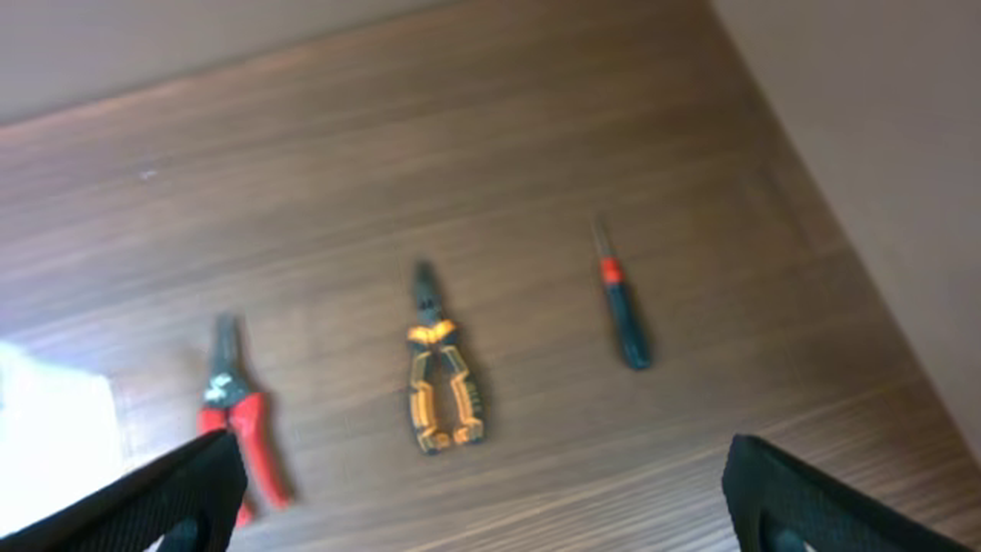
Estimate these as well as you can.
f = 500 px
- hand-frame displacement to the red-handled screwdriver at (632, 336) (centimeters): right 12.1, then down 15.1, then forward 28.9
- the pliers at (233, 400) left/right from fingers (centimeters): left 21.0
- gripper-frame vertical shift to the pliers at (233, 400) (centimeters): down 19.3
